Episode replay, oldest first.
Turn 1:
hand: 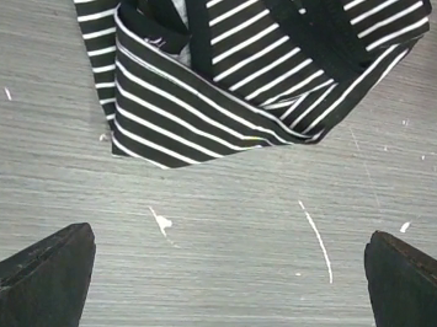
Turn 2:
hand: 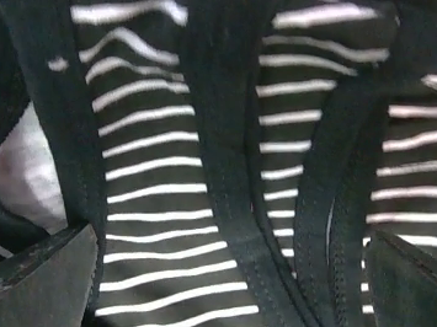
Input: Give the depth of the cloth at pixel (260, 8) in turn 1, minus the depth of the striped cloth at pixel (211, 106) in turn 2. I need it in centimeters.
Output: 16.9 centimeters
